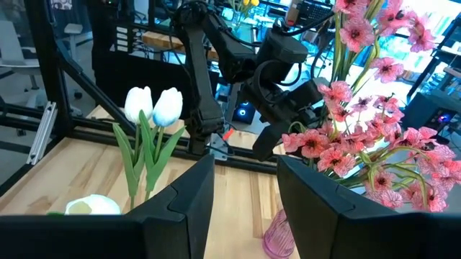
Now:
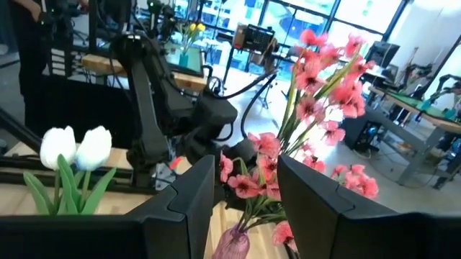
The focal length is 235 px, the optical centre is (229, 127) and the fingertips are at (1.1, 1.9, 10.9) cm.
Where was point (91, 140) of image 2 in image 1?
[166, 99]
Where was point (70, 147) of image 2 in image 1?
[149, 105]
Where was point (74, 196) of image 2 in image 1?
[151, 147]
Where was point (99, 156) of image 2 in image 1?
[172, 114]
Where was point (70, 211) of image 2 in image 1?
[147, 162]
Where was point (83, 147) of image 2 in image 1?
[159, 105]
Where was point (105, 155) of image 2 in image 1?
[177, 113]
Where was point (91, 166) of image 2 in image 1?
[165, 122]
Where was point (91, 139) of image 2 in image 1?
[166, 97]
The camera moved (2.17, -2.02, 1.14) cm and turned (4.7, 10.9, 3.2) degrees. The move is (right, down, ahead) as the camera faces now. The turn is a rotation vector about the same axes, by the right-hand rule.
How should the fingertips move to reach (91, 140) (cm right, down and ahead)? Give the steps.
Match in image 1: (166, 99)
Lens distortion: small, but the parallax is too slight for a reliable depth
Depth by eye ≈ 25.8 cm
Right of the camera = (x - centre x) · depth / focal length = (91 - 229) · 25.8 / 235 = -15.2 cm
Down from the camera = (y - centre y) · depth / focal length = (140 - 127) · 25.8 / 235 = 1.4 cm
Offset = (right, down, depth) - fingertips = (-15.2, 1.4, 25.8) - (1.1, 1.9, 10.9) = (-16.3, -0.5, 14.9) cm
Between the fingers? no
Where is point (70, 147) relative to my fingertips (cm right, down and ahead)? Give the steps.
Match in image 1: (149, 105)
Lens distortion: small
Corrected for the turn = (149, 105) rotated by (-4.7, -10.9, -3.2) degrees = (95, 129)
Parallax in x = 95 - 70 = 25 px
Pixels from centre = 95 - 229 = -134 px
Depth = (focal length · move right - pixels from centre · move ahead) / parallax = (235 · 2.17 - (-134) · 1.14) / 25 = (509.95 - (-152.76)) / 25 = 662.71 / 25 = 26.5 cm
Right of the camera ≈ -18.1 cm
Down from the camera ≈ 2.4 cm
Offset = (right, down, depth) - fingertips = (-18.1, 2.4, 26.5) - (1.1, 1.9, 10.9) = (-19.2, 0.5, 15.6) cm
Between the fingers? no
